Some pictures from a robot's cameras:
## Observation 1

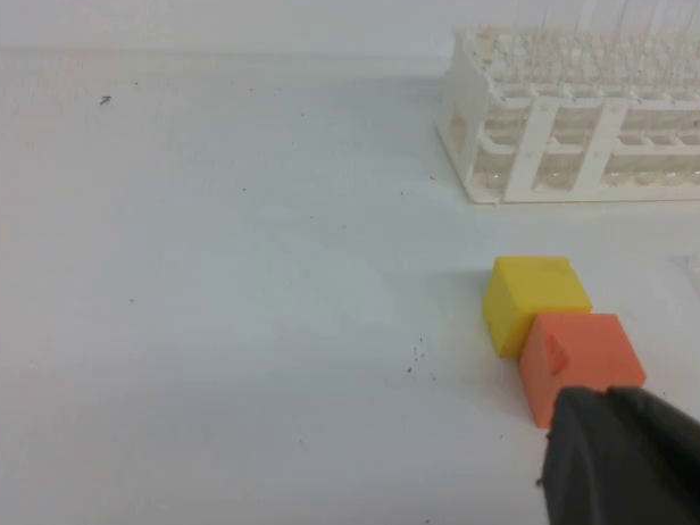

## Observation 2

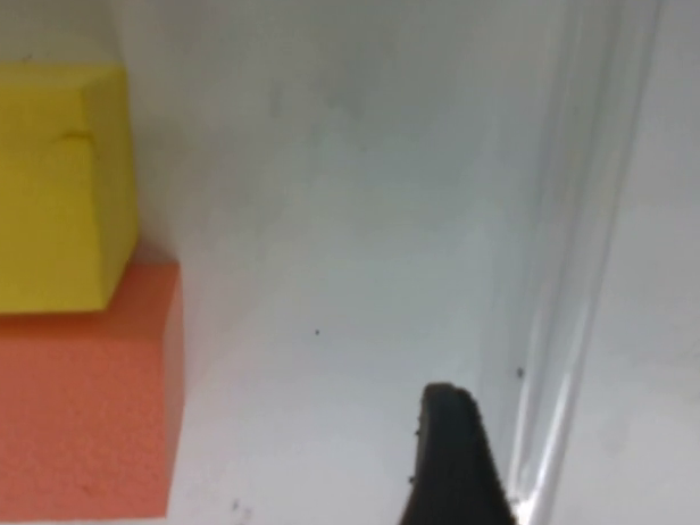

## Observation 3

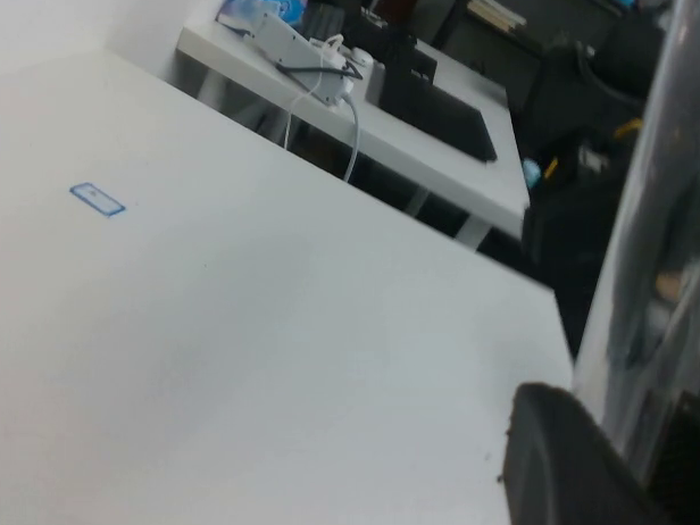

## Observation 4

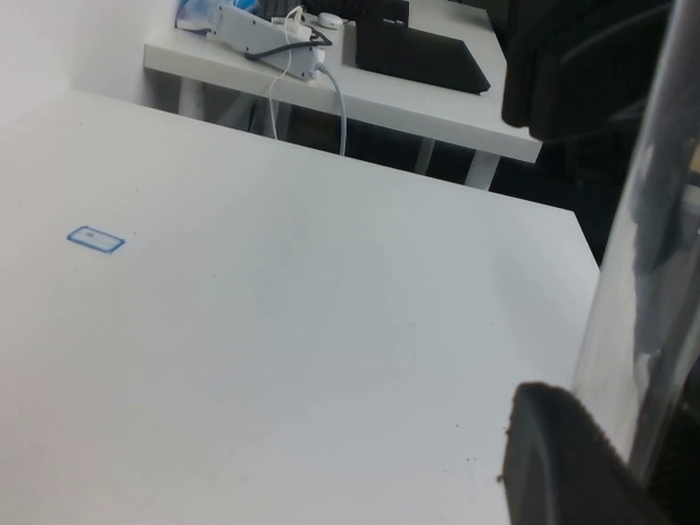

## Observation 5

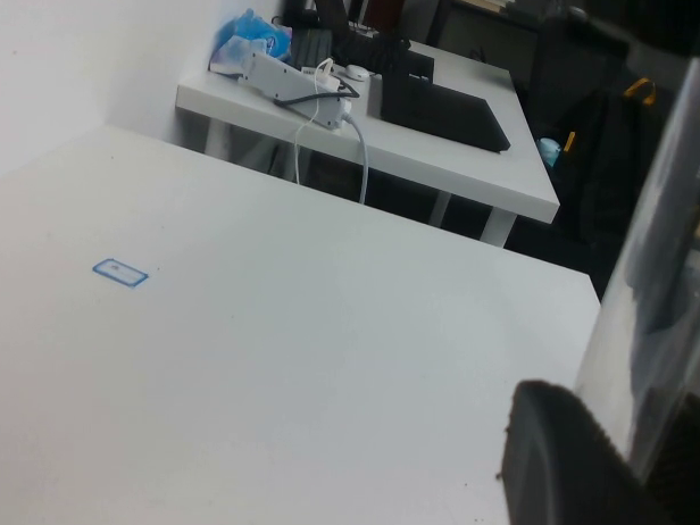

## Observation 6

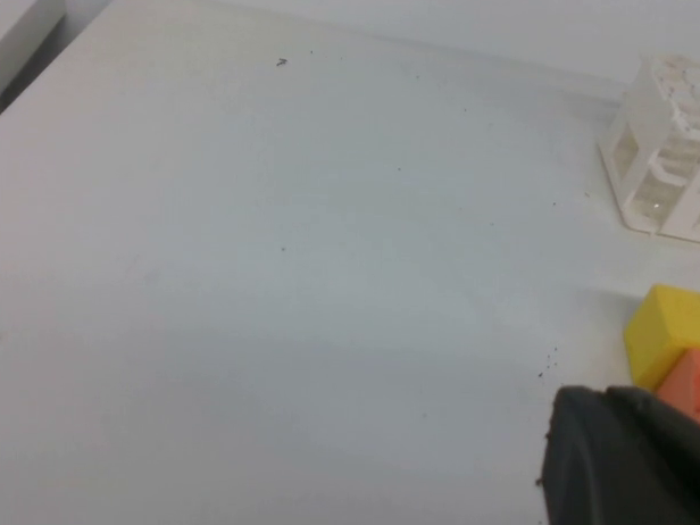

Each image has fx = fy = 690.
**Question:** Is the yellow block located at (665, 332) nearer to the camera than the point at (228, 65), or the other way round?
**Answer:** yellow block located at (665, 332)

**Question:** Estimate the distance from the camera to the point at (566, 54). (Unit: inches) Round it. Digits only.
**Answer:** 21

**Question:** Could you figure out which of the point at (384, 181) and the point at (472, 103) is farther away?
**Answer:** point at (472, 103)

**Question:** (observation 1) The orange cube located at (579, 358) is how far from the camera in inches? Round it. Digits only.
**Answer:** 10

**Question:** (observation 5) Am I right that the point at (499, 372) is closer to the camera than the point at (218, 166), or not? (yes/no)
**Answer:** yes

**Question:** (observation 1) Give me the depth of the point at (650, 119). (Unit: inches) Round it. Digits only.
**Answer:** 15

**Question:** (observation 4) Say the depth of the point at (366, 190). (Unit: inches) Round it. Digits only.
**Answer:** 25

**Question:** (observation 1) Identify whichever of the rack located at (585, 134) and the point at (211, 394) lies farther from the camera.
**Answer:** rack located at (585, 134)

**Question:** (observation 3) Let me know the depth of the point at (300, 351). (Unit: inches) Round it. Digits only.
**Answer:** 18

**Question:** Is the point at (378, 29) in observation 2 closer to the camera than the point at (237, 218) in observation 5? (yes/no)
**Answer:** yes

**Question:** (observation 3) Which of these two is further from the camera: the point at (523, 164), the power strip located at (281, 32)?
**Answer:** point at (523, 164)

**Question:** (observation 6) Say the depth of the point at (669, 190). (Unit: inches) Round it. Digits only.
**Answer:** 14

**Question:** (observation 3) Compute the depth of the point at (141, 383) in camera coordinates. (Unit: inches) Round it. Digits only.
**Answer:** 14

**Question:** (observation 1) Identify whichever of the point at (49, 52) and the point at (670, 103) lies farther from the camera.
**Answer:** point at (49, 52)

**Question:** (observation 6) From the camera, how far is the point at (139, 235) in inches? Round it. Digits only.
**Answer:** 13

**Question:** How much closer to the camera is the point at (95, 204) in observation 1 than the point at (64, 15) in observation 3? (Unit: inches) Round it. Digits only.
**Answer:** 8

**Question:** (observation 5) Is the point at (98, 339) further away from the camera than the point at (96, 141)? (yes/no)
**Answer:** no

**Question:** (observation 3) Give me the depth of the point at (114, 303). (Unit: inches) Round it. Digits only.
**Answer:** 16

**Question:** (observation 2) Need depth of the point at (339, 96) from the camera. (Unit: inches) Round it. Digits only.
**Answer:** 6

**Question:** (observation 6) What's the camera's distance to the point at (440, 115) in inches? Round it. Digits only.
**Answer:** 18

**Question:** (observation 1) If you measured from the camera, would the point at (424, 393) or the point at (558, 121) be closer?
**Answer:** point at (424, 393)

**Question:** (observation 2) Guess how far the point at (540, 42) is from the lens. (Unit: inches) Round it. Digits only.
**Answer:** 6

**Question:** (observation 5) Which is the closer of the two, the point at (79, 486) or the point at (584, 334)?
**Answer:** point at (79, 486)

